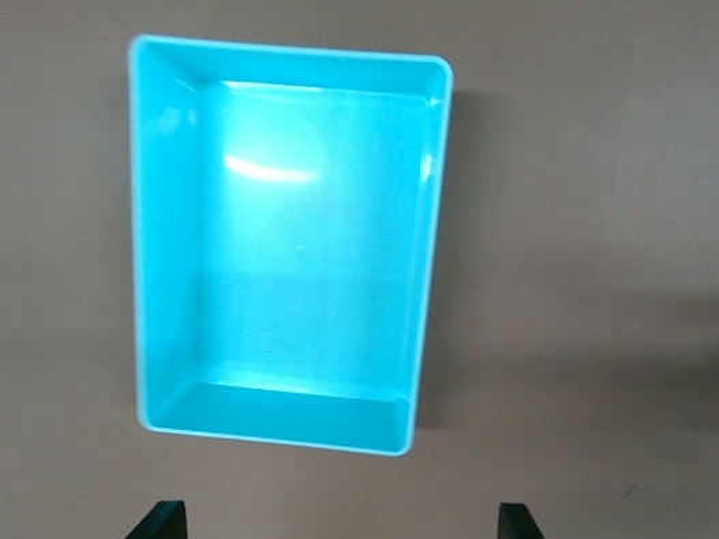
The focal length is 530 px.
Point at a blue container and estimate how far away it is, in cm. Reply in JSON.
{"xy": [287, 164], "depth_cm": 50.1}
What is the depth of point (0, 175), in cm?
51.6
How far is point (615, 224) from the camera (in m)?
0.502
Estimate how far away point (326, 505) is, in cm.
59.3
